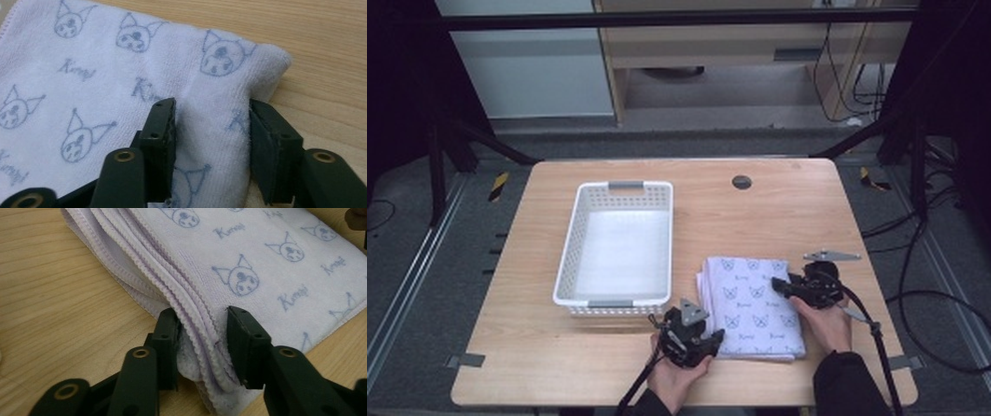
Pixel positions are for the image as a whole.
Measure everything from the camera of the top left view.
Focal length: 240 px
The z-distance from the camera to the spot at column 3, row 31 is 154mm.
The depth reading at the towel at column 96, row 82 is 119mm.
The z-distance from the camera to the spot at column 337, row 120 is 102mm.
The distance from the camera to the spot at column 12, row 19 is 155mm.
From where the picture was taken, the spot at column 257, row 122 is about 75mm away.
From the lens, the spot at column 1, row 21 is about 216mm away.
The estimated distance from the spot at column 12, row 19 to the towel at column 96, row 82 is 88mm.
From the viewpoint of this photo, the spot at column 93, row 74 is 122mm away.
